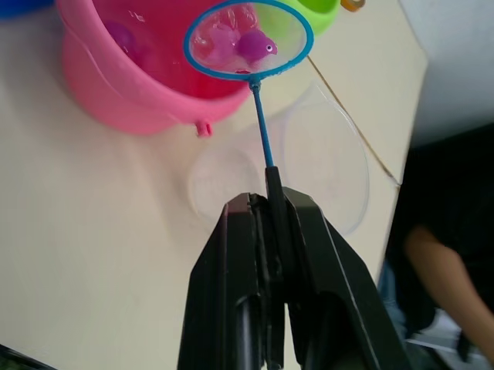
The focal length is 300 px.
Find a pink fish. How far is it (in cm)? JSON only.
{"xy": [255, 45], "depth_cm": 17.1}
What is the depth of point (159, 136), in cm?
23.2
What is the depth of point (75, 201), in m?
0.189
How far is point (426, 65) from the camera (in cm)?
69.7
